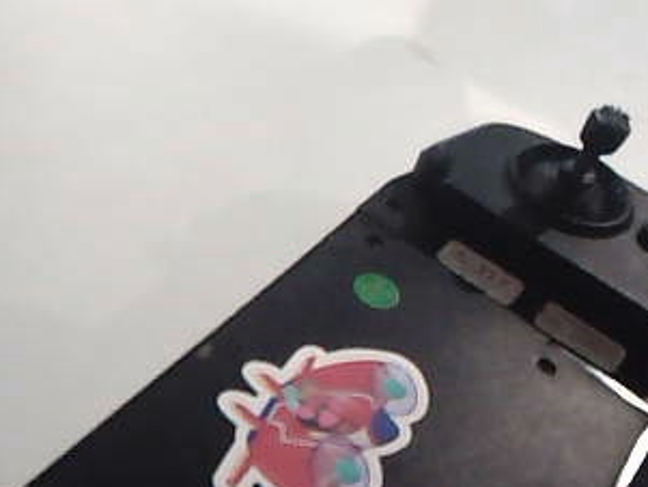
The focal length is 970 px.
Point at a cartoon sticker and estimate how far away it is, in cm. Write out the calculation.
Location: (315, 423)
Opposite edges: (235, 427), (409, 438)
Size in the image = sqrt((409 - 235)^2 + (438 - 427)^2) = 174 px
Actual size ≈ 3.4 cm
Distance = focal length * actual size / size in the image = 970 * 3.4 / 174 = 19.0 cm
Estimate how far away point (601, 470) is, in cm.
19.1
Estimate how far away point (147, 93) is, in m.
0.263
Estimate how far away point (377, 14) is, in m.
0.323
